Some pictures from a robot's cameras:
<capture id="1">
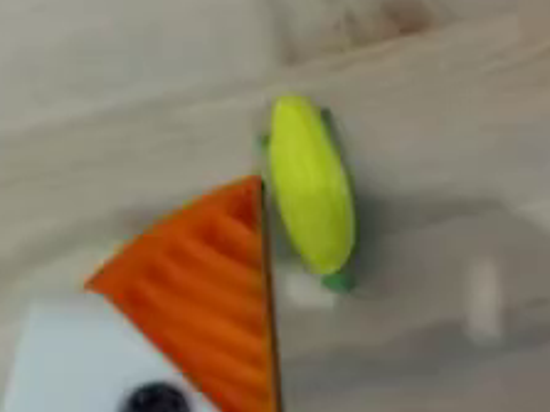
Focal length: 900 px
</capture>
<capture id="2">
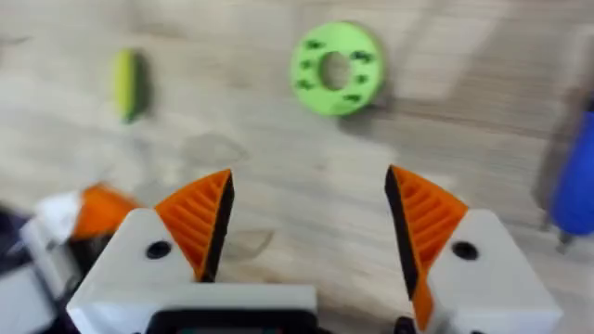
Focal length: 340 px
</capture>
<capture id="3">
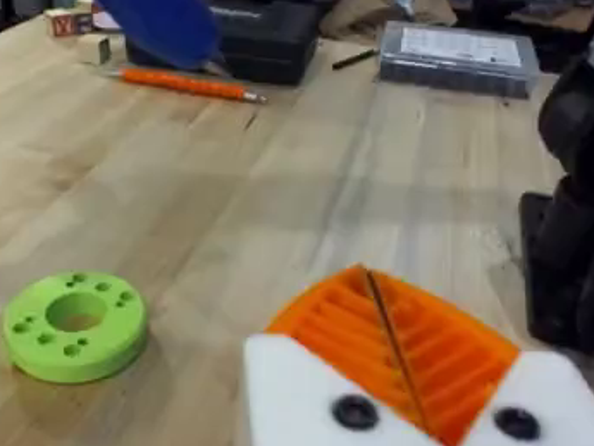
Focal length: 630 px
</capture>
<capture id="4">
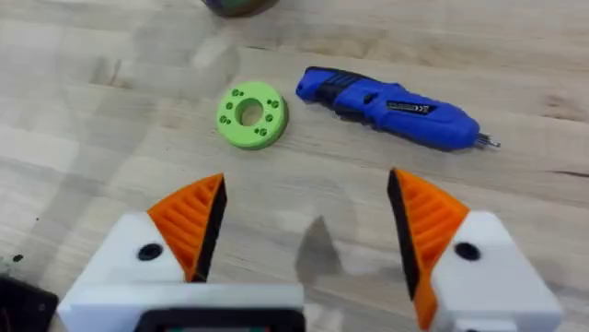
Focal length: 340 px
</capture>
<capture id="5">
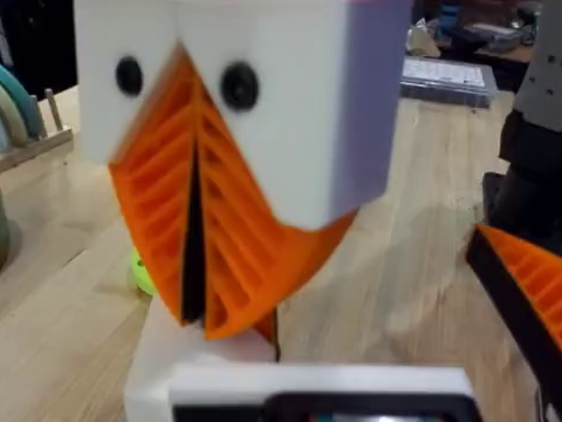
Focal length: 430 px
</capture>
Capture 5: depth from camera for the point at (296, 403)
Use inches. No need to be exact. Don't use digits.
Four inches

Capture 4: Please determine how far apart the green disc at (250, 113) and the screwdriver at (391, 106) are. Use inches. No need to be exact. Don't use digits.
Seven inches

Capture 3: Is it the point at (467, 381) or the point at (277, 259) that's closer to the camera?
The point at (467, 381)

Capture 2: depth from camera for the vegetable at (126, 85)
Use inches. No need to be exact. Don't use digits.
Seventeen inches

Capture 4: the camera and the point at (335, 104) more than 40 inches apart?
No

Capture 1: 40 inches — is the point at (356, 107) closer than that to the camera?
Yes

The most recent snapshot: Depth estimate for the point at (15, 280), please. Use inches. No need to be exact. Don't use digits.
Fifteen inches

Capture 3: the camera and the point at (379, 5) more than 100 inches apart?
No

